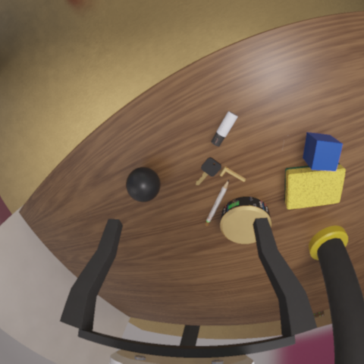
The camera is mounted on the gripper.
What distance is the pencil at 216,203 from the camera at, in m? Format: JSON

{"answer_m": 0.304}

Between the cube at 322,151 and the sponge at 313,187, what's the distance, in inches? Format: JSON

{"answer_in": 2.5}

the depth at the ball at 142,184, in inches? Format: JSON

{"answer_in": 10.6}

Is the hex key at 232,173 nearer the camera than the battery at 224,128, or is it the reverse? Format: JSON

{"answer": "battery"}

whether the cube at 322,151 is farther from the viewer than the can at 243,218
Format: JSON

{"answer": false}

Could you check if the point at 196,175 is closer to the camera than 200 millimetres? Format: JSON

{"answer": false}

